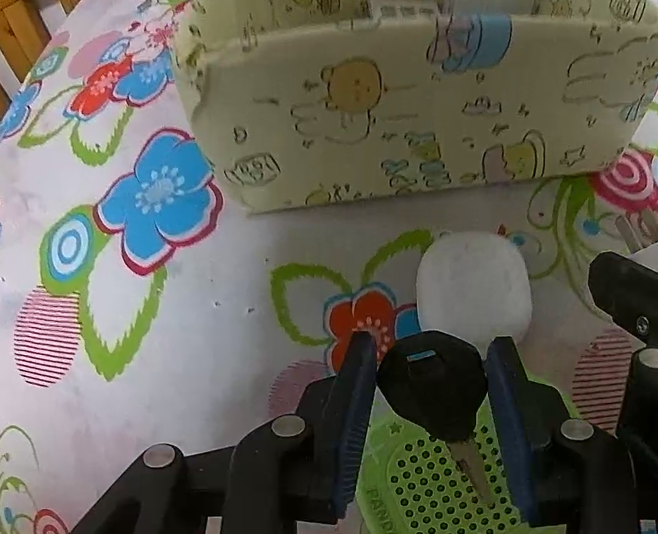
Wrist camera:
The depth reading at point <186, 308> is 197 mm.
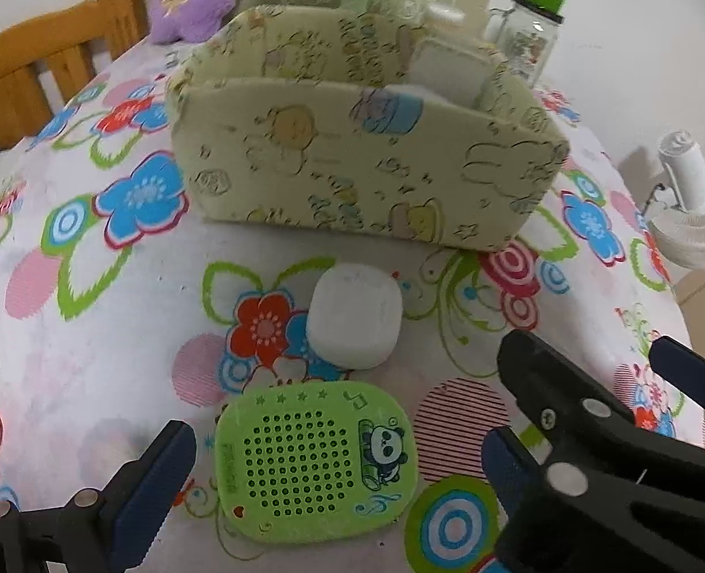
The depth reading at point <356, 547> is 126 mm.
